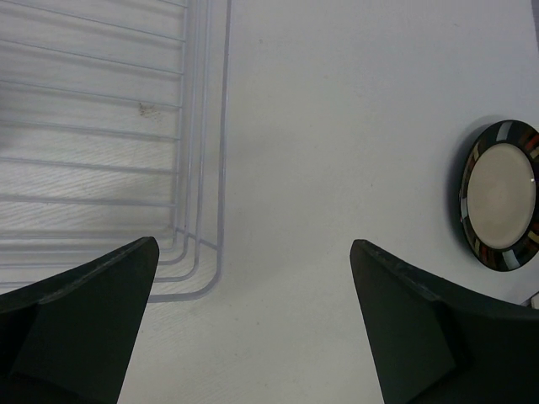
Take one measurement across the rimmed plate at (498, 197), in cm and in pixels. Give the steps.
Real size ≈ 21.7 cm
Edge pixels: (498, 122), (498, 270)
Apparent size = 270 - 122 = 148 px
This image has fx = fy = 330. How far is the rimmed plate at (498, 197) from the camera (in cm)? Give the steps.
Distance = focal length × real size / apparent size = 330 × 21.7 / 148 = 48.4 cm
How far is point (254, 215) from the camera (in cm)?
35.2
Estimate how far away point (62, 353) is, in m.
0.081
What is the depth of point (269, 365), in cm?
36.9
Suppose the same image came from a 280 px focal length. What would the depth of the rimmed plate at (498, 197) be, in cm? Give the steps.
Distance = focal length × real size / apparent size = 280 × 21.7 / 148 = 41.1 cm
